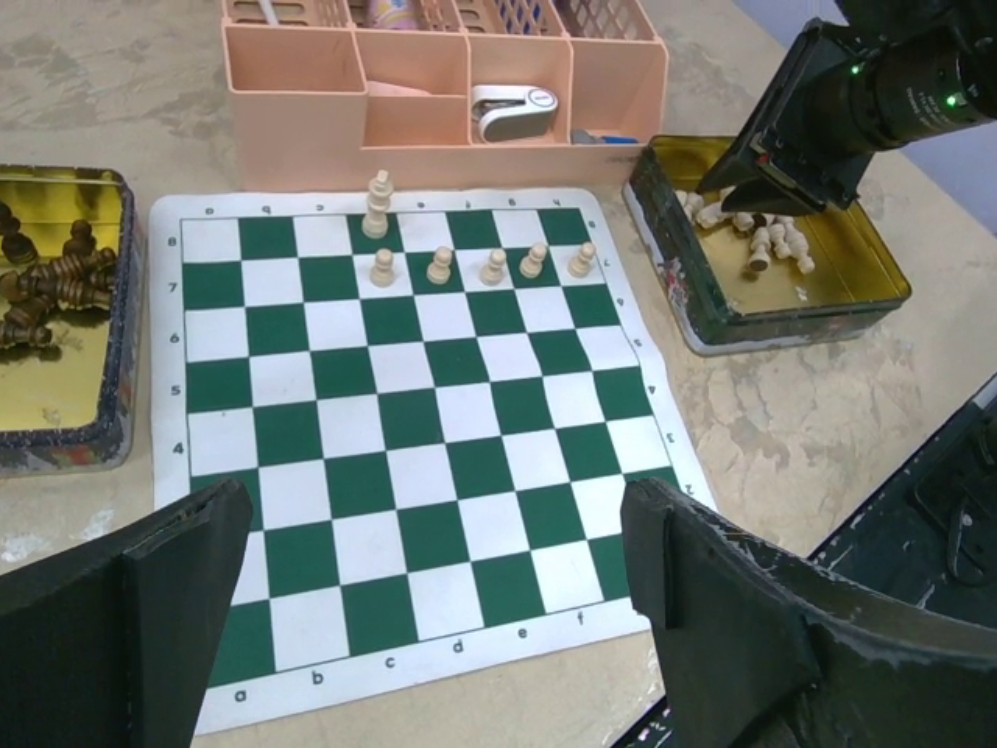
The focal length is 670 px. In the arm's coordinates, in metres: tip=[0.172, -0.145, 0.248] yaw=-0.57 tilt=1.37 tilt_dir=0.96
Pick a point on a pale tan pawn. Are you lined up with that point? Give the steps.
Pale tan pawn: at (438, 268)
Going straight down, the gripper lands at: (368, 653)
Gap right in the image ≈ 0.026 m
Gap up in the image ≈ 0.249 m
Image right, in the arm's axes = (cos(yaw), sin(yaw)) = (cos(-0.57), sin(-0.57)) = (0.842, -0.540)
Image up, in the arm's axes = (-sin(yaw), cos(yaw)) = (0.540, 0.842)
Move = gap right * image right + gap up * image up = 0.026 * (0.842, -0.540) + 0.249 * (0.540, 0.842) = (0.156, 0.196) m
Target = tip + move = (0.172, -0.145) + (0.156, 0.196) = (0.328, 0.051) m
Distance to move = sqrt(0.156^2 + 0.196^2) = 0.251 m
Lined up (within 0.02 m)? 0.251 >= 0.02, so no
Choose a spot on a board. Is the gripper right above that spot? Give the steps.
Board: at (433, 419)
Going straight down, the gripper lands at: (368, 653)
Gap right in the image ≈ 0.028 m
Gap up in the image ≈ 0.138 m
Image right, in the arm's axes = (cos(yaw), sin(yaw)) = (cos(-0.57), sin(-0.57)) = (0.842, -0.540)
Image up, in the arm's axes = (-sin(yaw), cos(yaw)) = (0.540, 0.842)
Move = gap right * image right + gap up * image up = 0.028 * (0.842, -0.540) + 0.138 * (0.540, 0.842) = (0.098, 0.101) m
Target = tip + move = (0.172, -0.145) + (0.098, 0.101) = (0.270, -0.044) m
Distance to move = sqrt(0.098^2 + 0.101^2) = 0.141 m
Lined up (within 0.02 m)? 0.141 >= 0.02, so no
